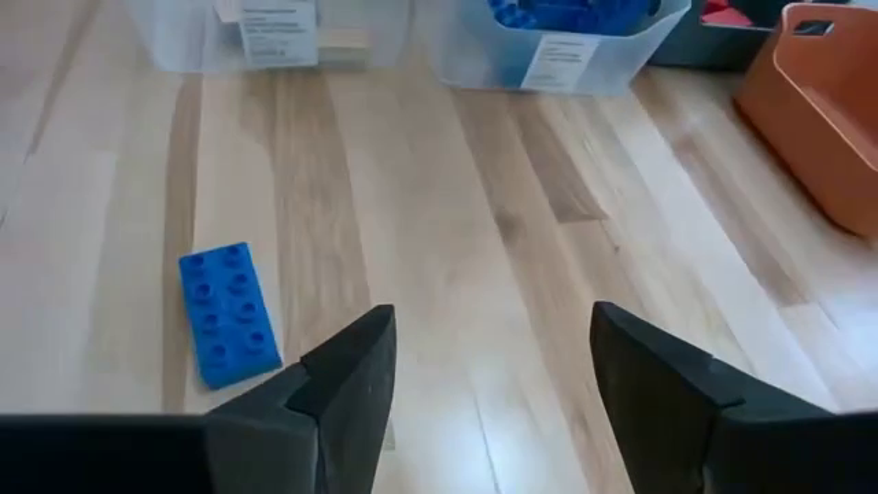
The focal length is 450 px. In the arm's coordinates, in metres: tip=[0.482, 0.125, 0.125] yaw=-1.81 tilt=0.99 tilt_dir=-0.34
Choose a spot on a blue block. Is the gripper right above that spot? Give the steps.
Blue block: at (233, 336)
Going straight down, the gripper lands at: (430, 442)
Error right in the image ≈ -0.094 m
Error up in the image ≈ 0.036 m
Image right, in the arm's axes = (cos(yaw), sin(yaw)) = (cos(-1.81), sin(-1.81)) = (-0.237, -0.972)
Image up, in the arm's axes = (-sin(yaw), cos(yaw)) = (0.972, -0.237)
Move = error right × image right + error up × image up = -0.094 × (-0.237, -0.972) + 0.036 × (0.972, -0.237) = (0.057, 0.083) m
New position = tip + move = (0.482, 0.125) + (0.057, 0.083) = (0.539, 0.208) m
Distance to move = √(0.057² + 0.083²) = 0.101 m
Lined up (within 0.02 m)? 0.101 ≥ 0.02, so no
